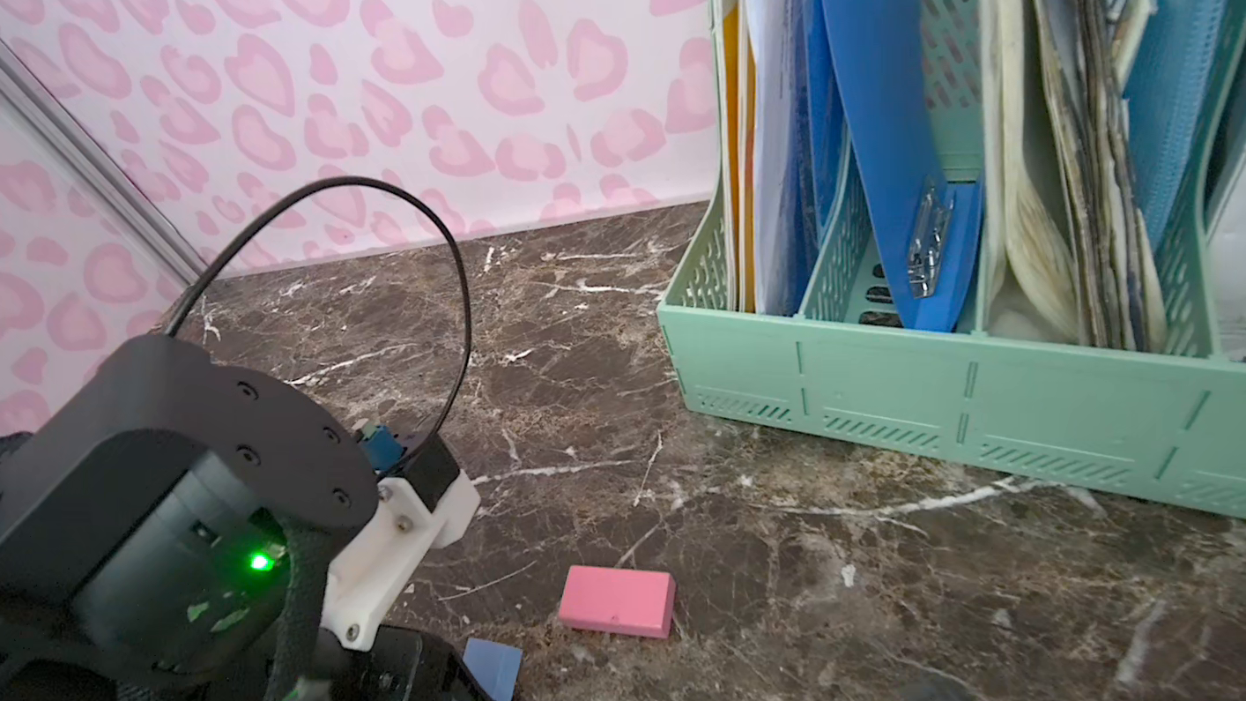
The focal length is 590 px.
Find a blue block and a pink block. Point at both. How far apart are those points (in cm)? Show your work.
Blue block: at (493, 661), depth: about 32.5 cm
Pink block: at (617, 600), depth: about 32.3 cm
Offset in the image plane: about 7.5 cm
Depth offset = 32.5 - 32.3 = 0.2 cm
Straight-line distance = sqrt(offset in the image plane^2 + depth offset^2) = sqrt(7.5^2 + 0.2^2) = 7.5 cm
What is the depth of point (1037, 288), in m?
0.307
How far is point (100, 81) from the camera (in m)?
0.647
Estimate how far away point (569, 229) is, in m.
0.604
